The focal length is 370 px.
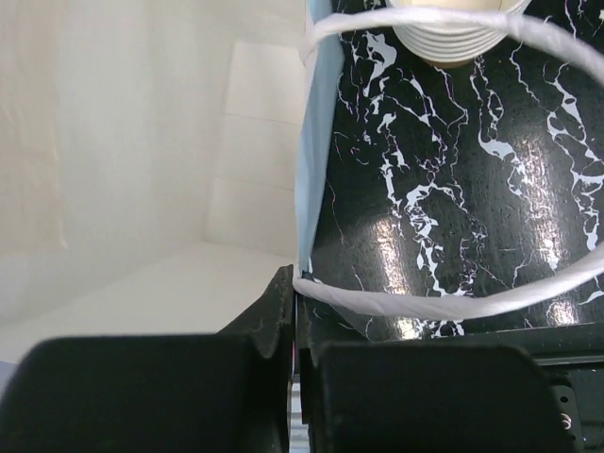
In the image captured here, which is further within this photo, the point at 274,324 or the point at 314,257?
the point at 314,257

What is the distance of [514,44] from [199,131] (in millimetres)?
285

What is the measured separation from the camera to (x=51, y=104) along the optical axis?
0.201 metres

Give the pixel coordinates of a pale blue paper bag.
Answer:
[316,142]

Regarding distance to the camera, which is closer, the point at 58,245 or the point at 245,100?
the point at 58,245

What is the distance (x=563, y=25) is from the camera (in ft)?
0.980

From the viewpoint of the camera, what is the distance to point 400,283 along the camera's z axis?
385 mm

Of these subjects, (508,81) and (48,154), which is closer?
(48,154)

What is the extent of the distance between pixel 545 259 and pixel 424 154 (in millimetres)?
147

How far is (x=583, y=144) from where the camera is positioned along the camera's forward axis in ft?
1.015

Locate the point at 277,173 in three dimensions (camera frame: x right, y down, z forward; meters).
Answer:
(-0.027, -0.060, 0.387)

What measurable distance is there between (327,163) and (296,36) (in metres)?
0.126

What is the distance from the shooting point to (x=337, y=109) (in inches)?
14.65

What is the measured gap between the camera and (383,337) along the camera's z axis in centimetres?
7.9

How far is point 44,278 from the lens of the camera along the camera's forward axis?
185mm

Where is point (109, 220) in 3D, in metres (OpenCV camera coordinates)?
(-0.121, -0.006, 0.228)

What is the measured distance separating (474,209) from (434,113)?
98 millimetres

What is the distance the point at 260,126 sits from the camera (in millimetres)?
377
